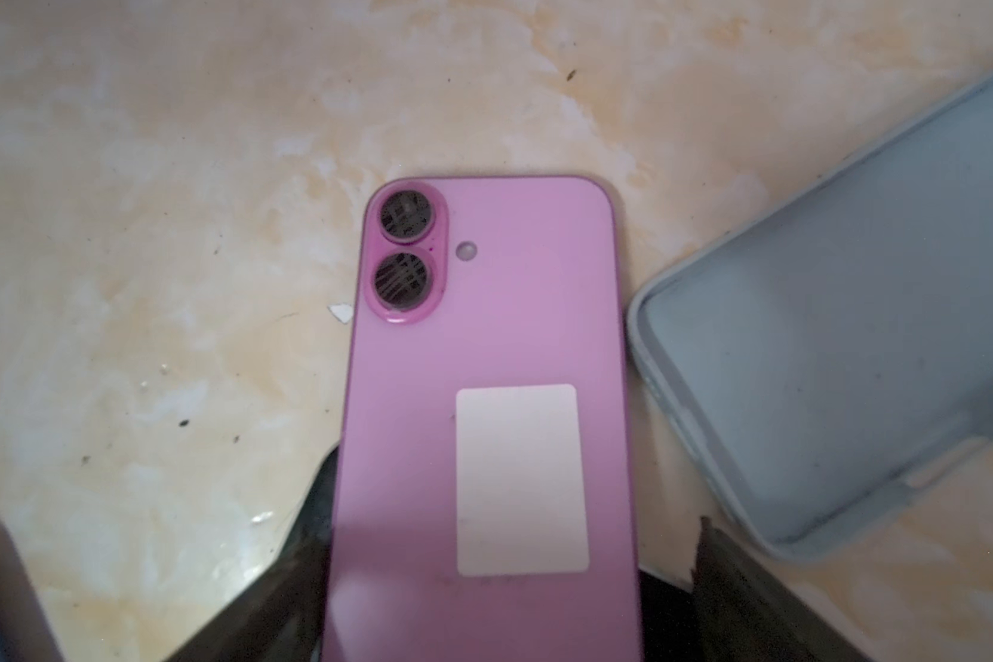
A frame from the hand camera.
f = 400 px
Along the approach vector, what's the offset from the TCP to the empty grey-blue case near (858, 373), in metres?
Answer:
0.030 m along the approach axis.
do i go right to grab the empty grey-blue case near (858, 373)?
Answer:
yes
